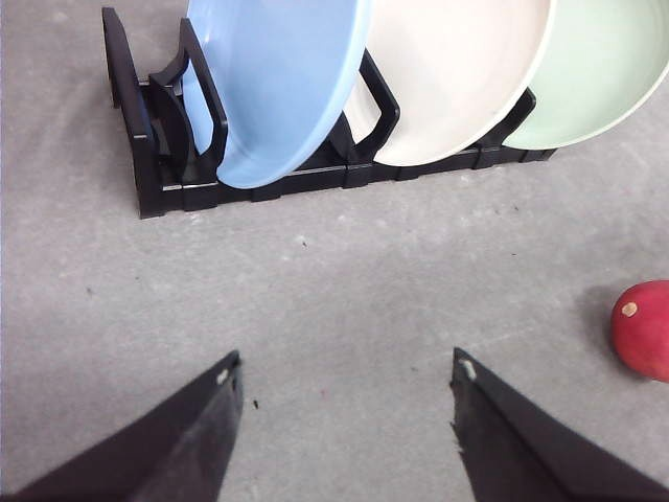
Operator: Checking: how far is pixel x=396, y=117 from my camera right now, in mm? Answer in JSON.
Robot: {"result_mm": 361}
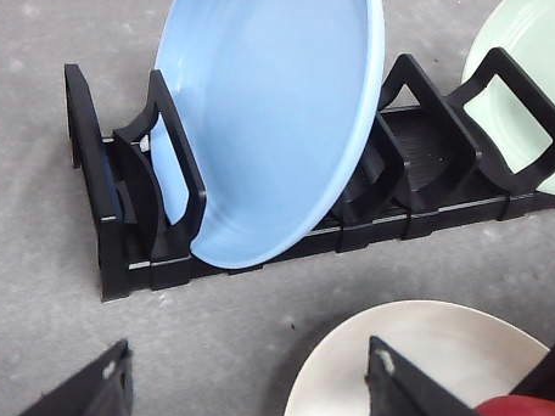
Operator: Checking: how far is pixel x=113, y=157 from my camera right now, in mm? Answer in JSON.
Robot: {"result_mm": 378}
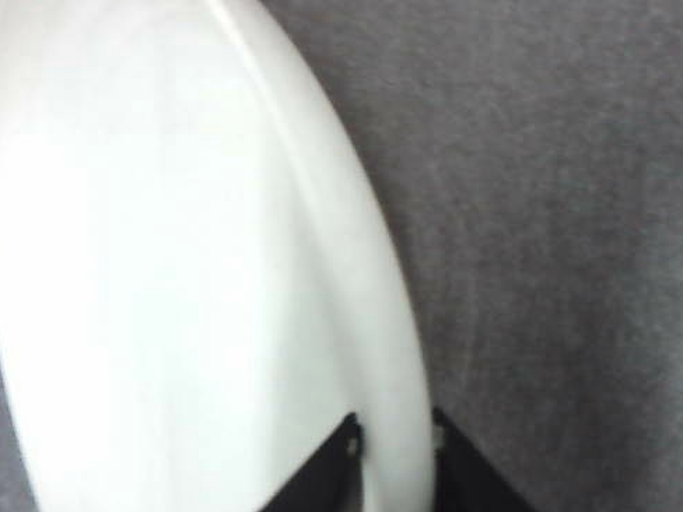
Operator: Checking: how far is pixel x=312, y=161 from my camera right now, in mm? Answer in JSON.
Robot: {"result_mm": 103}
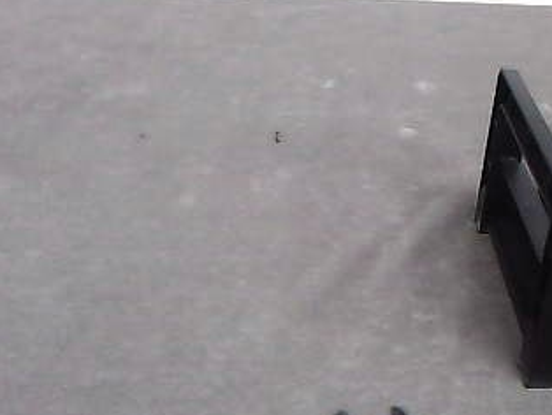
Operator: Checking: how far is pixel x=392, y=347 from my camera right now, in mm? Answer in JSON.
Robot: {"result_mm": 309}
